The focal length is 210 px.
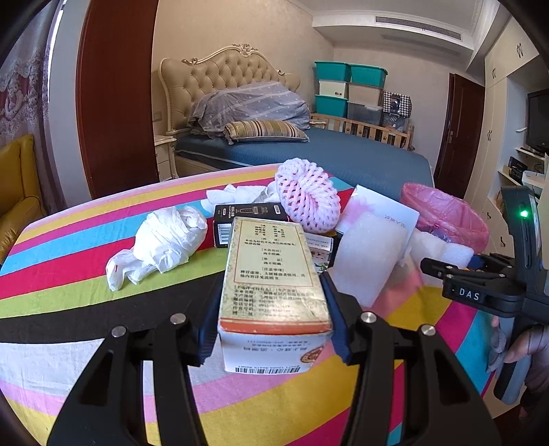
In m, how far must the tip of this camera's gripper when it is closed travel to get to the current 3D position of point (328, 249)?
0.09

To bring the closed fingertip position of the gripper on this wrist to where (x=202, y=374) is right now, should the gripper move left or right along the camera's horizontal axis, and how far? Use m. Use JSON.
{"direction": "left", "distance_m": 0.053}

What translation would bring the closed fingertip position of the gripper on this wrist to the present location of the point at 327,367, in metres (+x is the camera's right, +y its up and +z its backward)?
(0.041, -0.074, -0.004)

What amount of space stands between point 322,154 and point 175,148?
1329mm

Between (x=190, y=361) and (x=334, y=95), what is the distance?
145.46 inches

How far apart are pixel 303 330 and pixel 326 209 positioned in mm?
160

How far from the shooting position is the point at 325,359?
14.0cm

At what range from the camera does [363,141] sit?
1.78m

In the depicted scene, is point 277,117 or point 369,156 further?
point 277,117

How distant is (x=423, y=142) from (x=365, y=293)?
4.11 metres

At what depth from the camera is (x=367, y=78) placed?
2388 mm

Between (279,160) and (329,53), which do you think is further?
(329,53)

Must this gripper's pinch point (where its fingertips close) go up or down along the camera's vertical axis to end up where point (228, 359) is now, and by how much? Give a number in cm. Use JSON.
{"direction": "down", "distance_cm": 2.4}

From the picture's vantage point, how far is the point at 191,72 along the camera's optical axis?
146.0cm

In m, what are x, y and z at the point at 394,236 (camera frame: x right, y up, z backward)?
(0.109, -0.009, -0.171)

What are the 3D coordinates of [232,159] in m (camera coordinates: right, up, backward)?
(-0.265, 0.429, -1.279)

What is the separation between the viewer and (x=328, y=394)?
0.12 metres

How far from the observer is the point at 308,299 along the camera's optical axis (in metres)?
0.09

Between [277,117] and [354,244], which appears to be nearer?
[354,244]

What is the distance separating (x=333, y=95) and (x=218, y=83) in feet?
6.67

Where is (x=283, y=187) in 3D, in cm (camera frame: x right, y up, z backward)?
(1.0, 4.2, -22.4)

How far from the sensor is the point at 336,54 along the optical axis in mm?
3119

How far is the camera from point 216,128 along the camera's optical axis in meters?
1.46

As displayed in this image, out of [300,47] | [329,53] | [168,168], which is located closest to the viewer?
[168,168]

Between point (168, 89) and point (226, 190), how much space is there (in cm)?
180.0

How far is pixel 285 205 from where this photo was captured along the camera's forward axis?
0.23 metres

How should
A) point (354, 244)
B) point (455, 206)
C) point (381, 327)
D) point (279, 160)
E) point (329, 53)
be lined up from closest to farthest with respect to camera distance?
point (381, 327) < point (354, 244) < point (455, 206) < point (279, 160) < point (329, 53)
